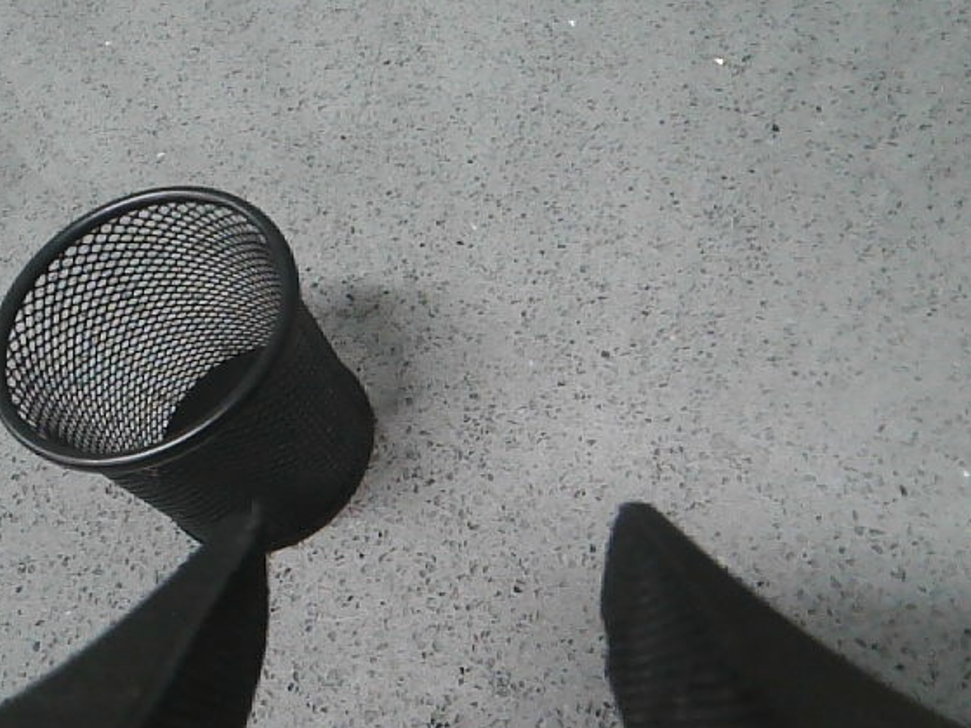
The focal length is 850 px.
Which side would I find the bucket at (x=165, y=360) on relative to my fingers, left or right?
Answer:
left
Along the approach vector, what's the offset from the TCP to the bucket at (x=165, y=360)?
Answer:
192 millimetres
